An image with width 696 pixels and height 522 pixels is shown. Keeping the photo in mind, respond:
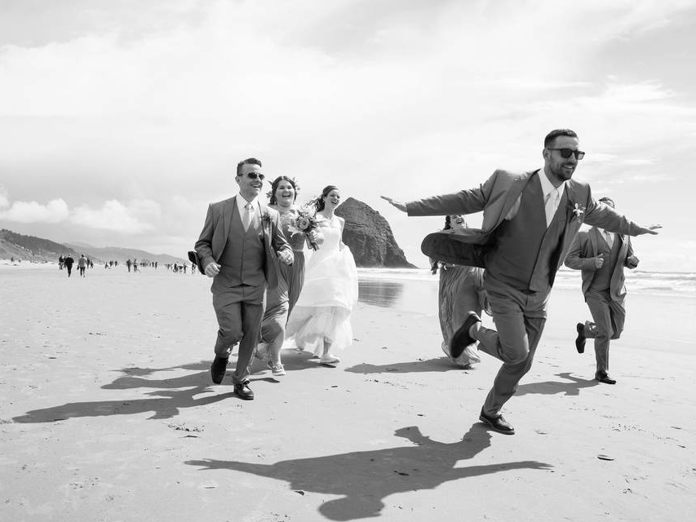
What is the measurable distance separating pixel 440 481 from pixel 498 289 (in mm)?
1539

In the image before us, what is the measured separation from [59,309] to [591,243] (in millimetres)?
11119

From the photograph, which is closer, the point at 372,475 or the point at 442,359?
the point at 372,475

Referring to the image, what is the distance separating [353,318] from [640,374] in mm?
6698

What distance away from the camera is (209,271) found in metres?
4.99

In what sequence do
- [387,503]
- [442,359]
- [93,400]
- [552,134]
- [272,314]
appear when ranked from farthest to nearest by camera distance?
1. [442,359]
2. [272,314]
3. [93,400]
4. [552,134]
5. [387,503]

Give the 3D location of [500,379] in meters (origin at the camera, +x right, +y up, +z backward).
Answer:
(1.22, -0.95, -4.38)

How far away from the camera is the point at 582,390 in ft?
19.9

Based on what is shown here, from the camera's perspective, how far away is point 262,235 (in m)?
5.37

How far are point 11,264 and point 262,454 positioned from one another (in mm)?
87474

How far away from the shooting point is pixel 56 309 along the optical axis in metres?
12.5

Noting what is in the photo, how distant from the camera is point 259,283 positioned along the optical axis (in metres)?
5.34

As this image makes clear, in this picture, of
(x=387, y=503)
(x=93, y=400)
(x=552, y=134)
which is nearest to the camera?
(x=387, y=503)

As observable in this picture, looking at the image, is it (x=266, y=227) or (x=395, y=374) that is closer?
(x=266, y=227)

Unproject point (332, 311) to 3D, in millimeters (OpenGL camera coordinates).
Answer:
(-201, -654, -7215)

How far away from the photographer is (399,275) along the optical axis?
194 feet

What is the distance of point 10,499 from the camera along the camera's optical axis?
2.91 metres

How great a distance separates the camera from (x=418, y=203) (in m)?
4.16

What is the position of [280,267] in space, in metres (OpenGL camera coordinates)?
(-0.83, -0.08, -6.78)

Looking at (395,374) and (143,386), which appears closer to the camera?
(143,386)

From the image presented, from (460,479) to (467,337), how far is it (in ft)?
5.26

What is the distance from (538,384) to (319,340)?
2.83 metres

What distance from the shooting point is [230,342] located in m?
5.29
